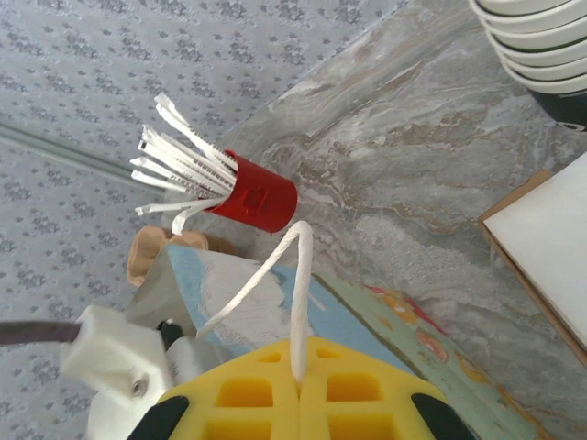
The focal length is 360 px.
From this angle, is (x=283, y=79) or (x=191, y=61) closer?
(x=191, y=61)

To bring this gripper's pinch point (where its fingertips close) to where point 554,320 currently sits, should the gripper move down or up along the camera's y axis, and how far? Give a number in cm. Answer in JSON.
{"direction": "down", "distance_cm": 3.4}

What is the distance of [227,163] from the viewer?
518 millimetres

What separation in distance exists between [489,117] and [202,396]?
40.2 cm

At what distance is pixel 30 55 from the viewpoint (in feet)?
1.955

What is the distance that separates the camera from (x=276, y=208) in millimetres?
523

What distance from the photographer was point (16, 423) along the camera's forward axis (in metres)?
0.636

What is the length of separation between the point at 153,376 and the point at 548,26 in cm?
25.6

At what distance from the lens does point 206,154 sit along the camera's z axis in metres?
0.517

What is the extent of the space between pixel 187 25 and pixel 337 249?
1.357 ft

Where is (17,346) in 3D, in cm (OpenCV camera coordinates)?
(-52.0, 23.8, 66.6)

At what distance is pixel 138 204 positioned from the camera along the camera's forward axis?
3.037ft

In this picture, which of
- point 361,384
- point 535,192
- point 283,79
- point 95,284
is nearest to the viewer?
point 361,384

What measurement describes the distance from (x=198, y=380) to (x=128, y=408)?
77mm

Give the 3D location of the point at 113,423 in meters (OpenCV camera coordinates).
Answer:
(-0.067, 0.076, 0.132)

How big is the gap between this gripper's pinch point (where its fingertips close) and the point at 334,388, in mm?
23

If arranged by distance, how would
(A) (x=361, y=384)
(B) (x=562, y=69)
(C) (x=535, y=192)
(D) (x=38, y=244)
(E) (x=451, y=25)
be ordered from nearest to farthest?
(A) (x=361, y=384) < (B) (x=562, y=69) < (C) (x=535, y=192) < (E) (x=451, y=25) < (D) (x=38, y=244)

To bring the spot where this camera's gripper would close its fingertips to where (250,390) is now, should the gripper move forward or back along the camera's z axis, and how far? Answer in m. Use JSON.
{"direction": "back", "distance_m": 0.021}

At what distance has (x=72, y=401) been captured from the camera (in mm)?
703

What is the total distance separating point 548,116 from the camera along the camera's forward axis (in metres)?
0.331

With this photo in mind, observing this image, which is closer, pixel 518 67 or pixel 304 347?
pixel 304 347

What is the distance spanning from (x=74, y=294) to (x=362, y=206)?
0.659 metres

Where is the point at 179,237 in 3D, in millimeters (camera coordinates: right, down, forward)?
(-182, 28, 564)

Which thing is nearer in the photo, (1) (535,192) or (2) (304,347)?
(2) (304,347)

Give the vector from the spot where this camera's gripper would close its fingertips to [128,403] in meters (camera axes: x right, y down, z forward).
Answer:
(-0.060, 0.029, 0.032)

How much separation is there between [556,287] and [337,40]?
48.5cm

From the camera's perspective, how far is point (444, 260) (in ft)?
1.195
